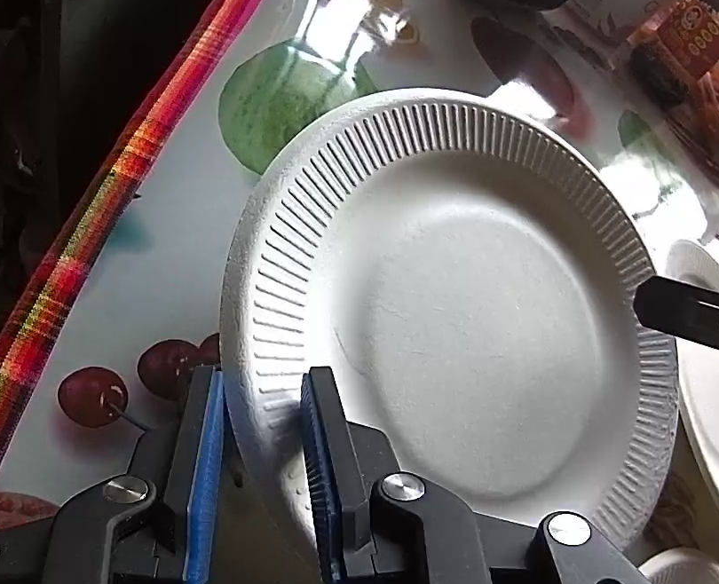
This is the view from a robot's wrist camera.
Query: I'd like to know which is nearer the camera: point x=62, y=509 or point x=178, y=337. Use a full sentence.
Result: Of point x=62, y=509 and point x=178, y=337, the one in front from the camera's view is point x=62, y=509.
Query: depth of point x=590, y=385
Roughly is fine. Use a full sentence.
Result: Point x=590, y=385 lies at roughly 18 cm from the camera.
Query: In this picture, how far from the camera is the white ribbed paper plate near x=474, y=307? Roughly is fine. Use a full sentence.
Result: The estimated depth of the white ribbed paper plate near x=474, y=307 from the camera is 17 cm.
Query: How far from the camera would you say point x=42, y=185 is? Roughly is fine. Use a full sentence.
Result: From the look of it, point x=42, y=185 is 41 cm from the camera.
